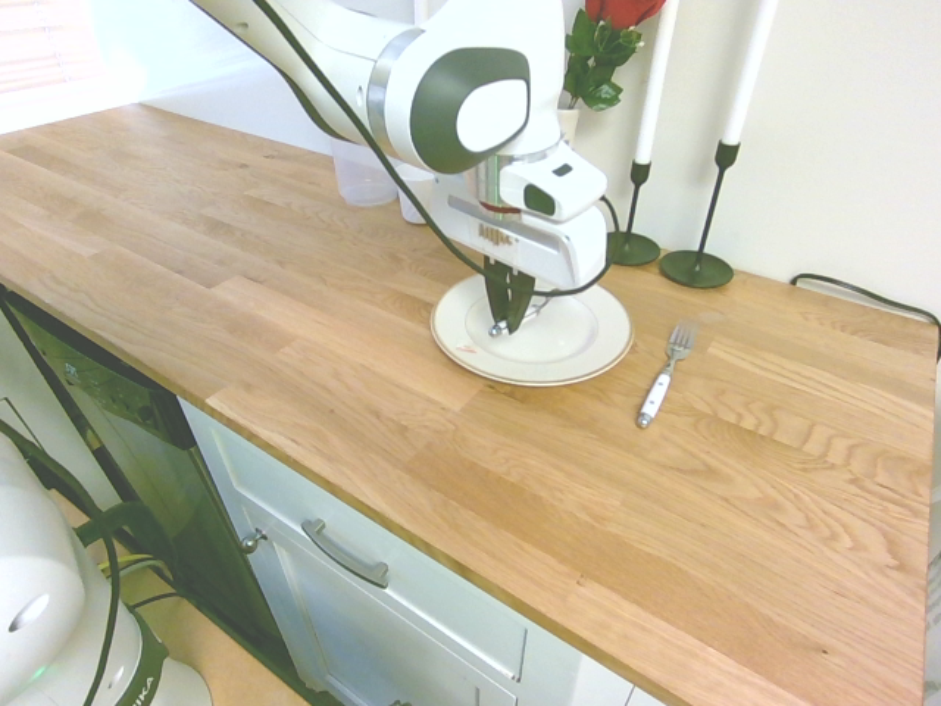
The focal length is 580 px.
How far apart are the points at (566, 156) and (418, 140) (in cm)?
16.2
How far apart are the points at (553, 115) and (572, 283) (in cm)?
14.3
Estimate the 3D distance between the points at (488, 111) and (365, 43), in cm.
10.1
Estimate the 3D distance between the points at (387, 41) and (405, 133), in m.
0.064
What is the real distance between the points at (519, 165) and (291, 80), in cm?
18.8
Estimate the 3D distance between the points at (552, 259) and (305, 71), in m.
0.253
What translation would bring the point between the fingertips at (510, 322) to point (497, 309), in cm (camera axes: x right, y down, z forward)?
-1.6, -1.4, -1.4
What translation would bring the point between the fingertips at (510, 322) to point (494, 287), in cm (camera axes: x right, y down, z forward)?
-2.0, -3.6, -3.1
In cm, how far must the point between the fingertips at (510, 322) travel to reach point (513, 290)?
5.9
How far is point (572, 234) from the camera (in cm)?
48.6
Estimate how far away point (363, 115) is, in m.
0.416
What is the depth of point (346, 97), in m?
0.420
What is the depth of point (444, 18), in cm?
38.9
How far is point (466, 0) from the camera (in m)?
0.392
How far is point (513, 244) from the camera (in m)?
0.552
